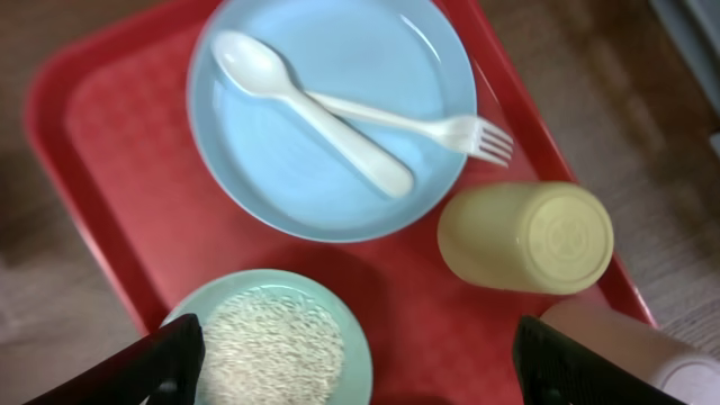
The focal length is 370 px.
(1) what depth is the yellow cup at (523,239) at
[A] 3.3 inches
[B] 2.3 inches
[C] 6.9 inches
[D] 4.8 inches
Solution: [C]
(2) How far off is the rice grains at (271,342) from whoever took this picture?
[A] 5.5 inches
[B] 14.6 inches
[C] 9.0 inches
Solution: [C]
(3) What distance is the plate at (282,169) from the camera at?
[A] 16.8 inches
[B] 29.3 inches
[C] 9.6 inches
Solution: [C]
